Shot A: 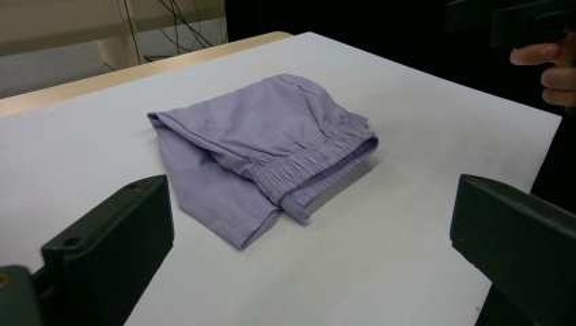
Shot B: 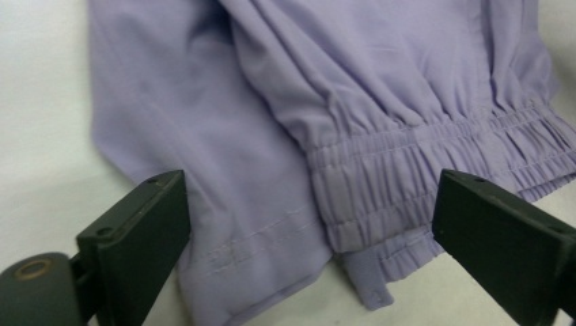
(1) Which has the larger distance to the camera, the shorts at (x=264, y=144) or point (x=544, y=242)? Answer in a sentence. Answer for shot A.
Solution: The shorts at (x=264, y=144), it's more distant.
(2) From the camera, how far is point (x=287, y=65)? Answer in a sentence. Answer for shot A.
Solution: It's about 0.545 meters away.
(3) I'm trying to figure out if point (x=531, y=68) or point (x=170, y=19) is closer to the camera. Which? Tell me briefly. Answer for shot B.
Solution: Closer: point (x=170, y=19)
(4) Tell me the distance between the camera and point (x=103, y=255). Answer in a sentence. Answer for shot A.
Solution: It's about 0.059 meters away.
